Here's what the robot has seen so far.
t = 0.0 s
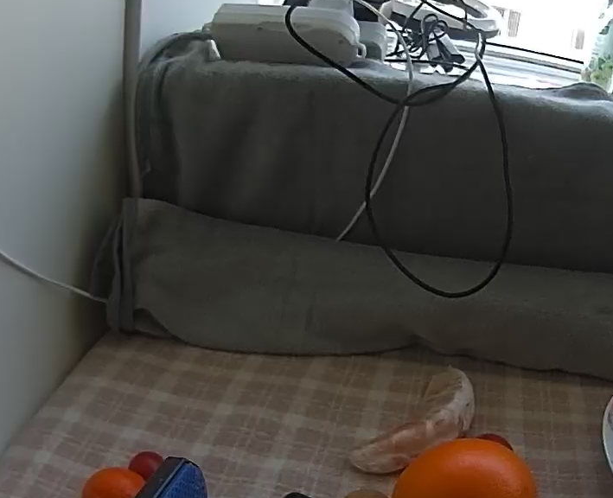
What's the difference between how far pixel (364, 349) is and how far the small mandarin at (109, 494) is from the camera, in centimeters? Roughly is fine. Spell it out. sixteen centimetres
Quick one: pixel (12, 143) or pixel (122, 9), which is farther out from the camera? pixel (122, 9)
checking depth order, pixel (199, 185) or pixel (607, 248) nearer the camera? pixel (607, 248)
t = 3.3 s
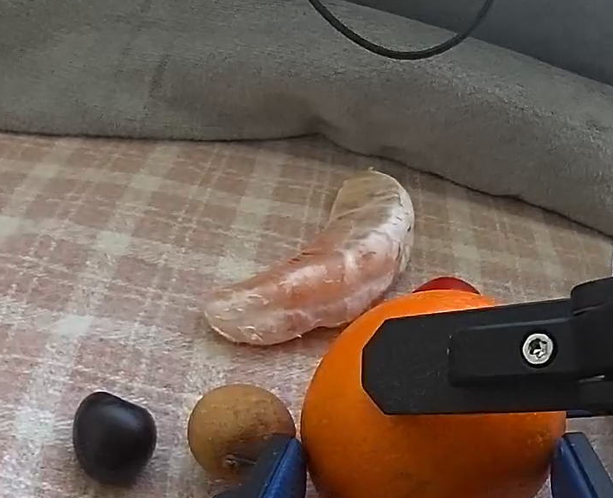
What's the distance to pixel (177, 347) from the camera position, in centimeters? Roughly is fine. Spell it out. seventeen centimetres
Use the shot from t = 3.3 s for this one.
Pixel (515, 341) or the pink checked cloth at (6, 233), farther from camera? the pink checked cloth at (6, 233)
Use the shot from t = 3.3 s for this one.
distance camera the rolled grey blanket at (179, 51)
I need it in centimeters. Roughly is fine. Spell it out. twenty-four centimetres
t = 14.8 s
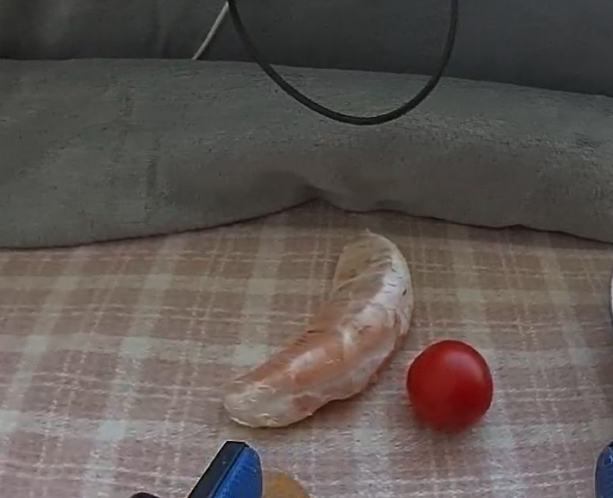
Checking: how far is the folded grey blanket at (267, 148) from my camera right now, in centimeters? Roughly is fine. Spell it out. twenty-five centimetres
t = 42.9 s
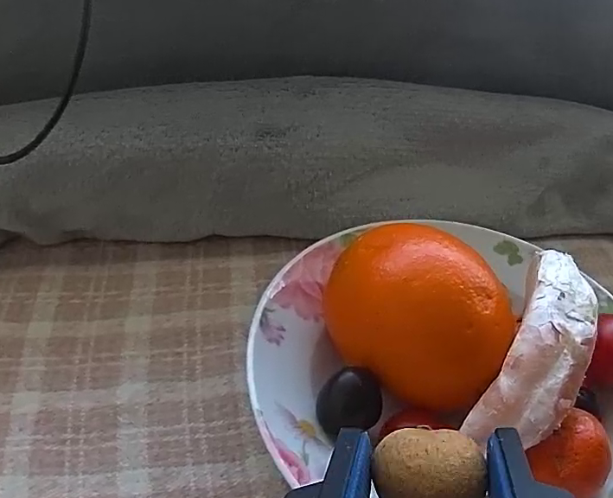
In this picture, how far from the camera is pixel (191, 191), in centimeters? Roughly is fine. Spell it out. twenty-five centimetres
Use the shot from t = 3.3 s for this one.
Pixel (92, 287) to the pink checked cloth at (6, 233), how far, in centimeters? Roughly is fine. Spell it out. five centimetres
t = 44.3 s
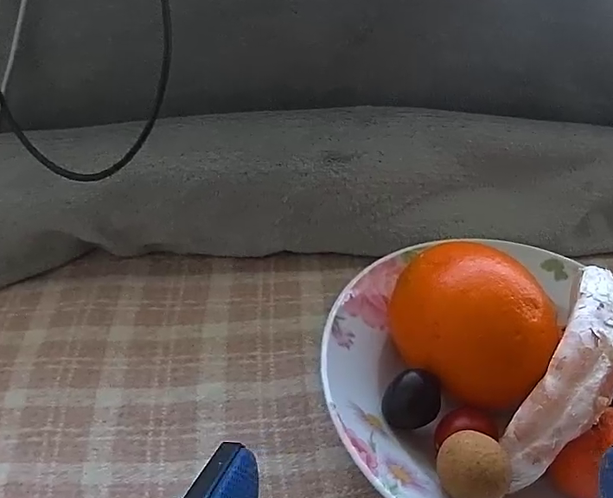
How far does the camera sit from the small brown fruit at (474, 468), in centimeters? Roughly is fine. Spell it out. seventeen centimetres
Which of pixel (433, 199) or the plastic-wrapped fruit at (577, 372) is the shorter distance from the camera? the plastic-wrapped fruit at (577, 372)
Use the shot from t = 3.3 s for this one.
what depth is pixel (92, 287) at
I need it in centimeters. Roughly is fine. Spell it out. eighteen centimetres
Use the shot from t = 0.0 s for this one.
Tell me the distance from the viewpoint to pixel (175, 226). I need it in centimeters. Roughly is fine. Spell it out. forty-three centimetres
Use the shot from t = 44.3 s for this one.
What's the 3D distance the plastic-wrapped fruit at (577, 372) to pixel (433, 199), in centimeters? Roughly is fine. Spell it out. fifteen centimetres
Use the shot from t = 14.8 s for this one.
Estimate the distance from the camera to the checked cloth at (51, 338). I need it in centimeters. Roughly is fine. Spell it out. twenty-one centimetres
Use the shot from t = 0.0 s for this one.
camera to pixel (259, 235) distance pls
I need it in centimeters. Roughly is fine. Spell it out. forty-three centimetres
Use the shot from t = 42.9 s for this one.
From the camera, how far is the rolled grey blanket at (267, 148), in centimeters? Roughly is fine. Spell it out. twenty-six centimetres
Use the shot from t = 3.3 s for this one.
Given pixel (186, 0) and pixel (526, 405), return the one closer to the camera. pixel (526, 405)
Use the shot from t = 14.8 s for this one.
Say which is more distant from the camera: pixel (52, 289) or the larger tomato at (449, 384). pixel (52, 289)
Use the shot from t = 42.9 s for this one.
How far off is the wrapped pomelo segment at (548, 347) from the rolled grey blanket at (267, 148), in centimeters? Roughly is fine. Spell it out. sixteen centimetres
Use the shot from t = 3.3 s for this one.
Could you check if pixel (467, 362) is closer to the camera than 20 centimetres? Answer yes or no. yes
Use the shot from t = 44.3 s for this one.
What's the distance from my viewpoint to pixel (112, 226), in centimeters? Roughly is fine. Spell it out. twenty-seven centimetres
